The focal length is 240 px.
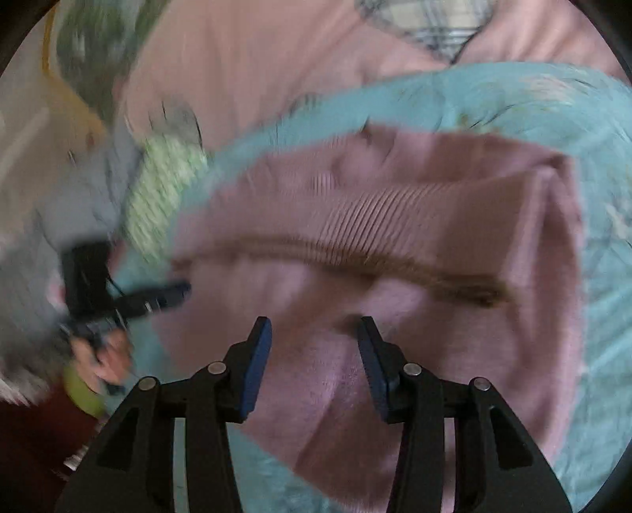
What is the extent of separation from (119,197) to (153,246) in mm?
204

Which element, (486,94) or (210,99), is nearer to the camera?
(486,94)

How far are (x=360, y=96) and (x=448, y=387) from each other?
1.176 ft

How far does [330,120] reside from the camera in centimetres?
30.0

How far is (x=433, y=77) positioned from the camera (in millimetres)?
219

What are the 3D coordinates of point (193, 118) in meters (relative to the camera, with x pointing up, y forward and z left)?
(0.321, 0.426, 0.267)

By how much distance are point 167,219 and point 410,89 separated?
0.595 meters

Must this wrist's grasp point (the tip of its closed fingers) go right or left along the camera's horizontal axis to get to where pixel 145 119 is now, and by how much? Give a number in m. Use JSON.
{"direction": "left", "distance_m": 0.457}

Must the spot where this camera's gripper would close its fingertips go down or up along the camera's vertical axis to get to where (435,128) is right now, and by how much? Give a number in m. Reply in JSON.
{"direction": "up", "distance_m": 0.174}

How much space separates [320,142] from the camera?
294 millimetres

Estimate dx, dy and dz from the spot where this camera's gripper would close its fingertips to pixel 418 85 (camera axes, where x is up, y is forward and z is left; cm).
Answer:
(26.4, 10.1, -13.4)

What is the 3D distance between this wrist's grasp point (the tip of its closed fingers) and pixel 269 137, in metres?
0.385

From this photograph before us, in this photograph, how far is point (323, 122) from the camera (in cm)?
30.7

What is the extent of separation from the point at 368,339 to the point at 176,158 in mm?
652

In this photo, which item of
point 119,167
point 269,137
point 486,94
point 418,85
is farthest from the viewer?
point 119,167

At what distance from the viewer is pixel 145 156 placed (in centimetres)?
53.5

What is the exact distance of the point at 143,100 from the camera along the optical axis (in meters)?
0.398

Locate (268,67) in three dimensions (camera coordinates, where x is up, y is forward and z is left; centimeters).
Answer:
(31.6, 29.7, 7.3)

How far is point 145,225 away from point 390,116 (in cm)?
62.7

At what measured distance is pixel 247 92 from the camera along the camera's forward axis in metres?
0.355

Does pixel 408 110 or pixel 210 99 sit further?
pixel 210 99

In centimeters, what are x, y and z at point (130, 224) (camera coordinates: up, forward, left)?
(10.9, 55.0, 52.5)

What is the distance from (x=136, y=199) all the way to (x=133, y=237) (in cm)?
10.9

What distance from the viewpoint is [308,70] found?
29.3 centimetres

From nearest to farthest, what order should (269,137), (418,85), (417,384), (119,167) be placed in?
(417,384)
(418,85)
(269,137)
(119,167)

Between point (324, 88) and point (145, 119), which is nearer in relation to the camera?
point (324, 88)

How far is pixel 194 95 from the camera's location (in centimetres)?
36.2
